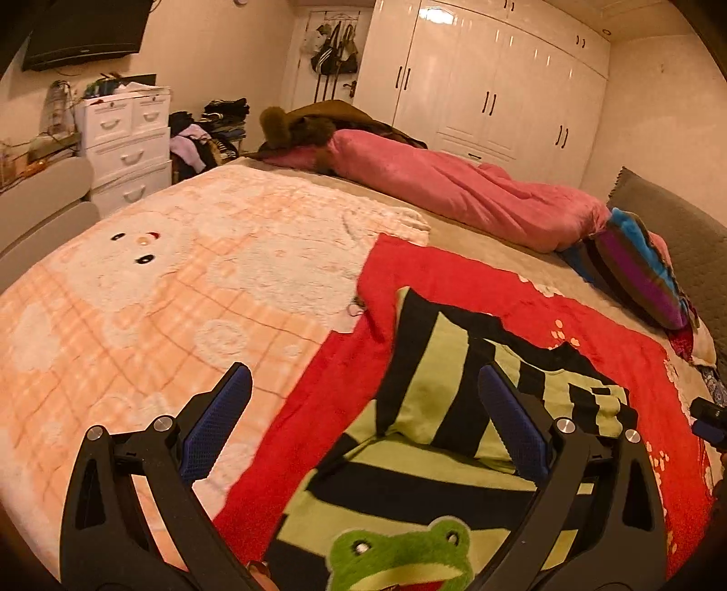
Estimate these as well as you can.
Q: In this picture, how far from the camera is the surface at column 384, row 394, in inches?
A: 8.9 inches
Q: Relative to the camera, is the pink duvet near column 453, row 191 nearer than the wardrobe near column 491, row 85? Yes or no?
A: yes
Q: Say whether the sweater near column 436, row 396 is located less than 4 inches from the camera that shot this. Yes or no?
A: no
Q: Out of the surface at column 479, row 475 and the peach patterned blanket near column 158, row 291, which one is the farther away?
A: the peach patterned blanket near column 158, row 291
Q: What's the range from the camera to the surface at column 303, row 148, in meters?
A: 0.863 meters
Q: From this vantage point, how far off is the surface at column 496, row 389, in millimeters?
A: 91 millimeters
